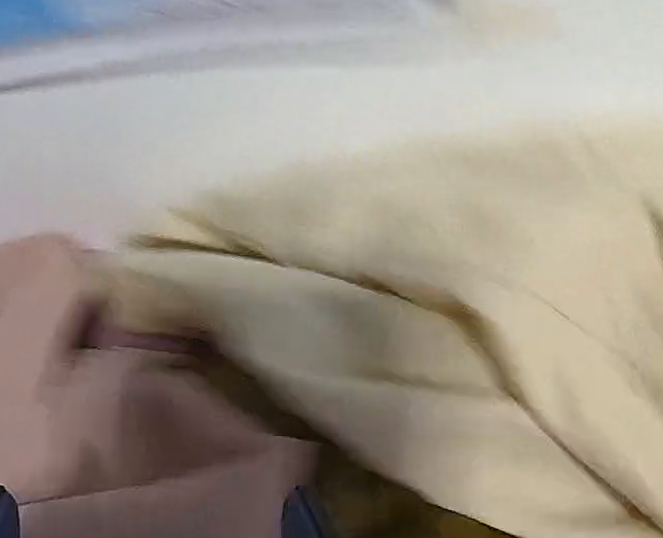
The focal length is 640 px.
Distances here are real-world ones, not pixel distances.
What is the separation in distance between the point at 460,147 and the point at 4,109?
22.1 cm

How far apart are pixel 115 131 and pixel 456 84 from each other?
6.35 inches

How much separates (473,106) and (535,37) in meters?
0.045

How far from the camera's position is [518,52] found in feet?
0.864

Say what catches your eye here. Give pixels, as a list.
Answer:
- cream garment (533, 357)

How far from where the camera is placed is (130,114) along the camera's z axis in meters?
0.285

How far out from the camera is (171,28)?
263 mm

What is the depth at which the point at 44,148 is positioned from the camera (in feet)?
0.966

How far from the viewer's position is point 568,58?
0.262 m

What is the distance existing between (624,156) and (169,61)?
0.702 feet

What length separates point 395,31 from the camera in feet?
0.859

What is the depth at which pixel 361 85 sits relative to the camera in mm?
276

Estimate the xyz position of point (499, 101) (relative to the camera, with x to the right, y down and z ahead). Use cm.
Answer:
(7.9, -7.6, 27.6)

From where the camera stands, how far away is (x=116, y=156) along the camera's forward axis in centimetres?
29.7

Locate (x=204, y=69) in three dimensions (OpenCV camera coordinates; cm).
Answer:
(-5.3, -9.1, 27.3)
